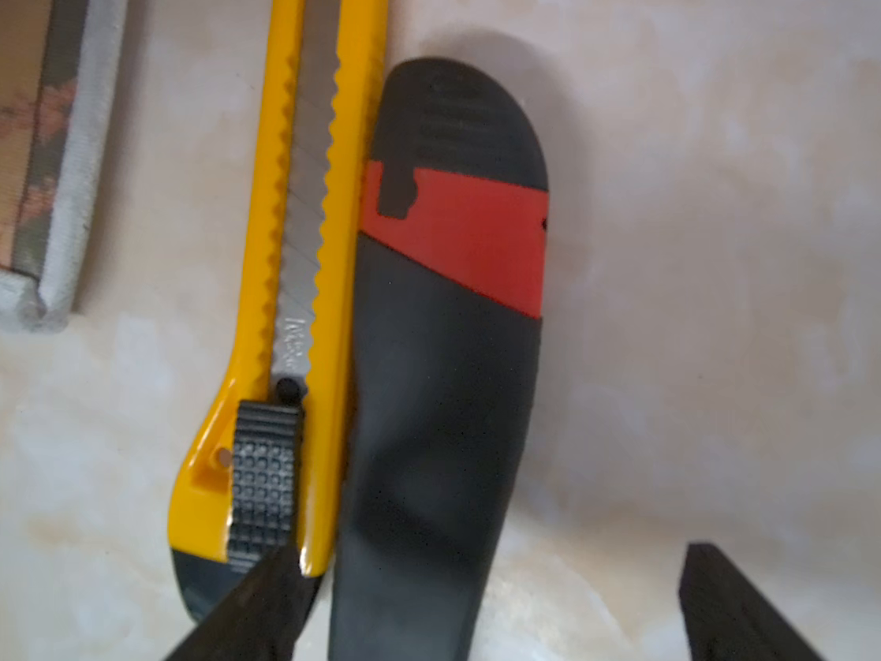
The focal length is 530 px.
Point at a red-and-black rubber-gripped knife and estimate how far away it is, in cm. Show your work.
Location: (438, 362)
Edges: (353, 414), (528, 427)
Span in pixels = √((528 − 353)² + (427 − 414)²) = 175 px
Physical span ≈ 3.6 cm
Distance from the camera = focal length × physical span / span in pixels = 530 × 3.6 / 175 = 10.9 cm
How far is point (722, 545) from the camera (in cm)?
11.6
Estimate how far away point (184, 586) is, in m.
0.118
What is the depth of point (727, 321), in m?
0.115
